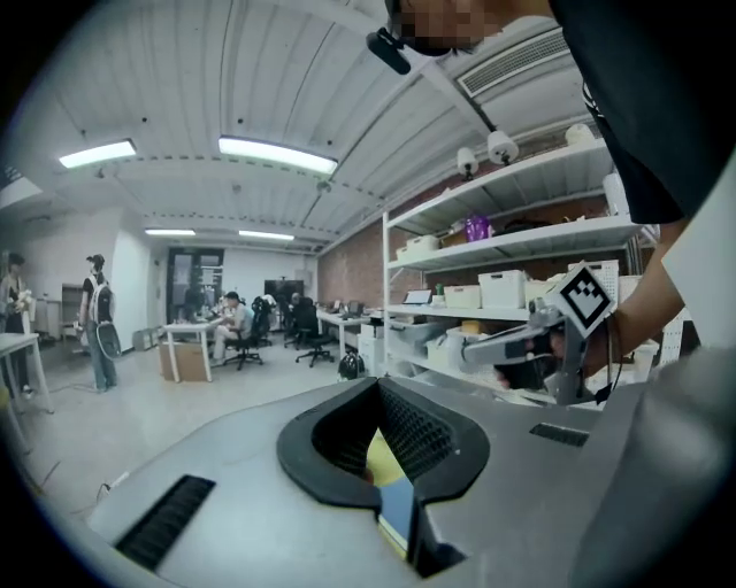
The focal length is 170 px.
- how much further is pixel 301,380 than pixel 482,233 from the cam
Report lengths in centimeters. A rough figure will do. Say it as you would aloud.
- one hundred thirty-nine centimetres
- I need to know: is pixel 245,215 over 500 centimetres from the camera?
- no
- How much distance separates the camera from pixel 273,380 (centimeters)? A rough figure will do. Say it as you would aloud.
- two hundred thirty-five centimetres
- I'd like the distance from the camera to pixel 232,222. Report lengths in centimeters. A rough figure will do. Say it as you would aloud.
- two hundred seventy-four centimetres
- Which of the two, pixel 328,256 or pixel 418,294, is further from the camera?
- pixel 328,256
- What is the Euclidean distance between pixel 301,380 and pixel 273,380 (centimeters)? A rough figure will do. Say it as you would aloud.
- forty-seven centimetres
